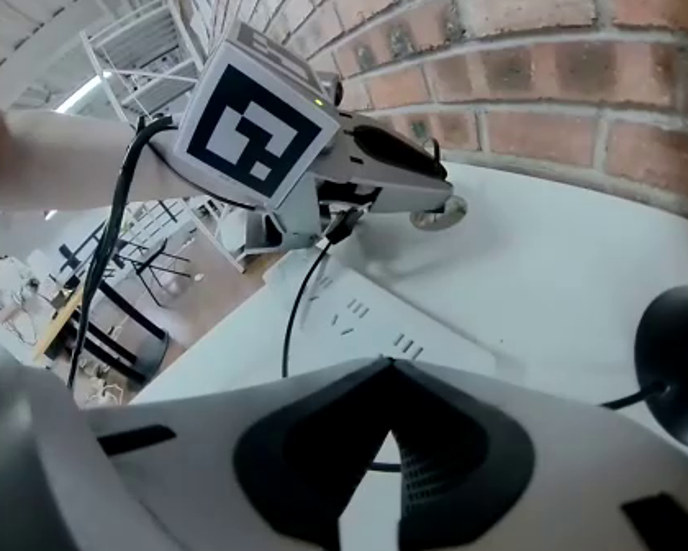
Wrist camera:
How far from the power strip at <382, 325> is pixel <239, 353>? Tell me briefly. The straight-line distance between pixel <239, 353> and the power strip at <382, 325> is 0.149 meters.
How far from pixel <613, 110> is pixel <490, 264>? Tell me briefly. The straight-line distance between pixel <490, 264> and pixel <613, 110> is 0.156 meters.
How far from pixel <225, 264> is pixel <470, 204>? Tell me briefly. The straight-line distance between pixel <470, 204> and pixel <225, 264> is 2.265 meters.
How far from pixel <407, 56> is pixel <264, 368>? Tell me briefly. The straight-line distance between pixel <264, 368> and pixel <407, 56> is 0.345 meters.
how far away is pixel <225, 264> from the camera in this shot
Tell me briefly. The range from the camera to pixel <225, 264> is 2.149 meters.
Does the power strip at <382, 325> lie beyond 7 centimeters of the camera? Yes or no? Yes
